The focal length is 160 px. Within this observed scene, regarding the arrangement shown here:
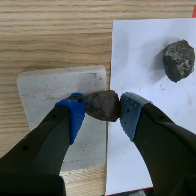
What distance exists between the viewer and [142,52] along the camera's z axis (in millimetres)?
124

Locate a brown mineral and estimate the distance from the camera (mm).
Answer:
(102, 106), 132 mm

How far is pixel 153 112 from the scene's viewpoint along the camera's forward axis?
0.347ft

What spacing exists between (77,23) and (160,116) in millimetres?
80

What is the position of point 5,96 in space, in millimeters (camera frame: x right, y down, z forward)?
(-71, -1, 120)

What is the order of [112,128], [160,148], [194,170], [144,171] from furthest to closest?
[144,171], [112,128], [160,148], [194,170]

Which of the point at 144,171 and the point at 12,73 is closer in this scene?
the point at 12,73

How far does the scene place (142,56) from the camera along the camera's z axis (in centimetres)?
12.6

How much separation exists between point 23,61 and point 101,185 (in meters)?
0.171

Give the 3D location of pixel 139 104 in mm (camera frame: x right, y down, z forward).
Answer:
(28, 5, 113)

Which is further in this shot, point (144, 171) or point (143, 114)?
point (144, 171)

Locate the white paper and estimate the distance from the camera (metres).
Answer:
(183, 104), 0.157 metres

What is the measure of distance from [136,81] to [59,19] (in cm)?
7.5

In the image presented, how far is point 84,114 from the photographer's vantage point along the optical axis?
5.18 inches

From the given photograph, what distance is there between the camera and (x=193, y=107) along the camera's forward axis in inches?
6.35

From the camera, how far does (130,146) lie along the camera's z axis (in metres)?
0.172

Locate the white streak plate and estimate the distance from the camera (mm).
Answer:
(52,92), 112 mm

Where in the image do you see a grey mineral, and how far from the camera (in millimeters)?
(179, 60), 112 millimeters

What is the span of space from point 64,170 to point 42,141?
9.1 cm

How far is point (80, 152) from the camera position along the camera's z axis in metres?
0.147

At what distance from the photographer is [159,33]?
0.120m
